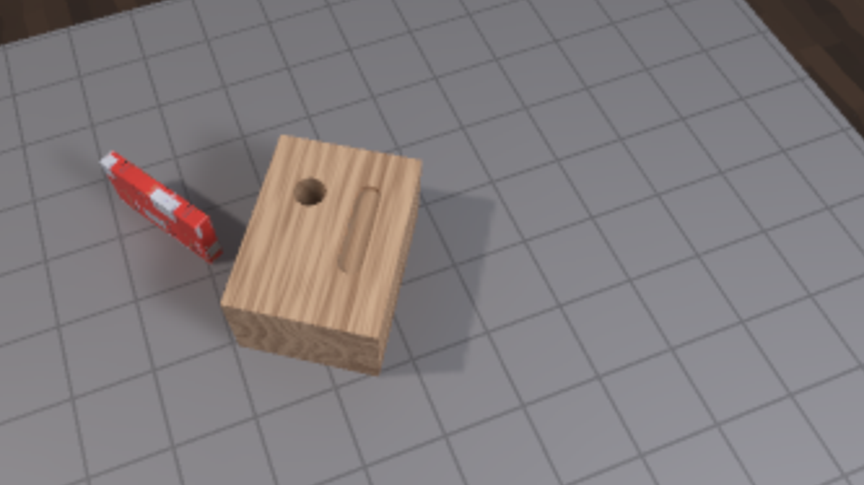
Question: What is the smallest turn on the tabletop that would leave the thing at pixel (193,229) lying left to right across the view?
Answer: about 35 deg

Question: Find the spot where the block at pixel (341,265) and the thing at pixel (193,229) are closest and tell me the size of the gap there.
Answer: about 0.03 meters

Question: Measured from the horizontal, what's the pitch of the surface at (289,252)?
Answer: about 0 deg

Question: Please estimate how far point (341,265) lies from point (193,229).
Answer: about 0.10 meters

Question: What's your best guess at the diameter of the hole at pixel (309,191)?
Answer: about 0.02 meters

